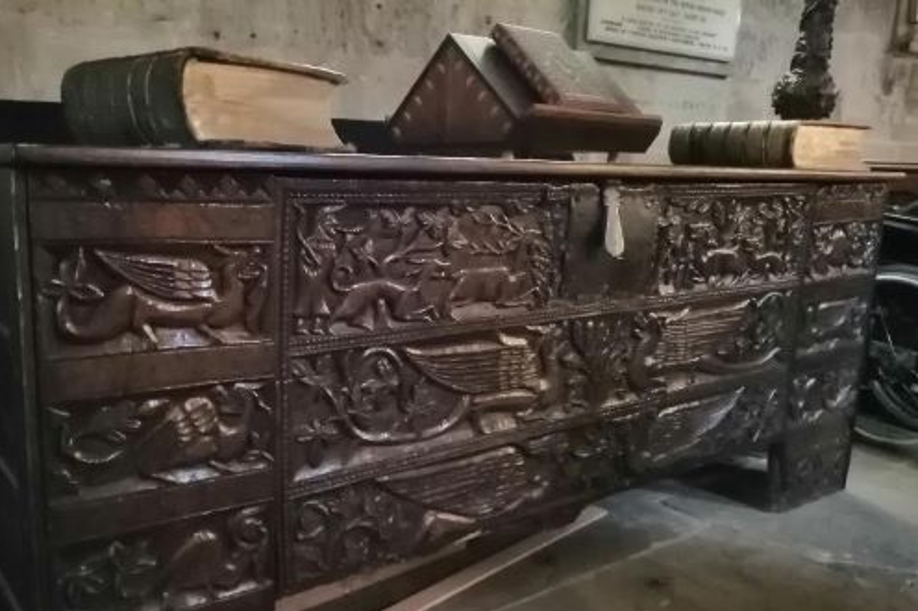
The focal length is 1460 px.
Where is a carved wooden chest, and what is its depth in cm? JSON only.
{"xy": [343, 382], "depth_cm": 236.2}
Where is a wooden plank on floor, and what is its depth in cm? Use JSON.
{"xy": [424, 598], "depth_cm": 277.5}
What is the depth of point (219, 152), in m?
2.107
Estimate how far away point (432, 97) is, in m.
2.716
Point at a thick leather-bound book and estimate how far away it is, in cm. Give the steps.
Pixel: (200, 100)
Endpoints: (63, 97), (330, 104)
Apparent span = √((330 - 63)² + (104 - 97)²) = 267 px
Physical span ≈ 40.4 cm
Depth = focal length × physical span / apparent span = 1460 × 40.4 / 267 = 220.9 cm
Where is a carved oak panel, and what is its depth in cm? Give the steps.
Pixel: (517, 376)
Endpoints: (287, 424), (791, 324)
Apparent span = √((791 - 287)² + (424 - 324)²) = 514 px
Physical span ≈ 91.7 cm
Depth = focal length × physical span / apparent span = 1460 × 91.7 / 514 = 260.5 cm
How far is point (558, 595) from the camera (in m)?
2.831
